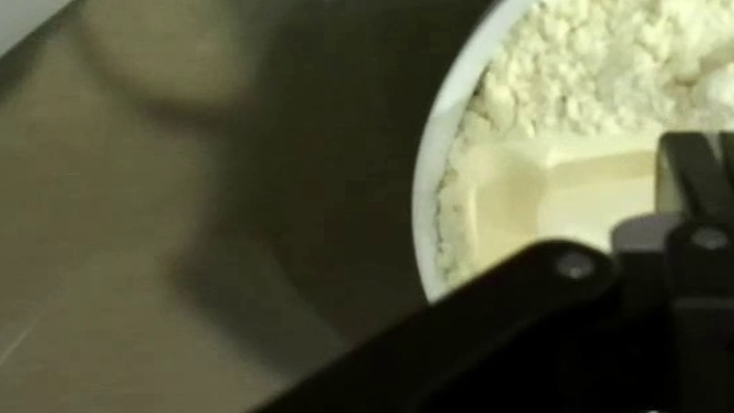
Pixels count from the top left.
Prompt: i need the depth for the spoon located at (555, 186)
No need to be exact. Reply in plain English.
Response: The camera is separated from the spoon located at (555, 186) by 22 cm.

Prompt: i need the depth for the spot at pixel (405, 229)
No need to be exact. Reply in plain English.
Response: The camera is separated from the spot at pixel (405, 229) by 31 cm.

Prompt: i need the depth for the spot at pixel (3, 117)
No need to be exact. Reply in plain English.
Response: The camera is separated from the spot at pixel (3, 117) by 32 cm.

Prompt: i need the depth for the spot at pixel (142, 373)
No need to be exact. Reply in plain English.
Response: The camera is separated from the spot at pixel (142, 373) by 36 cm.

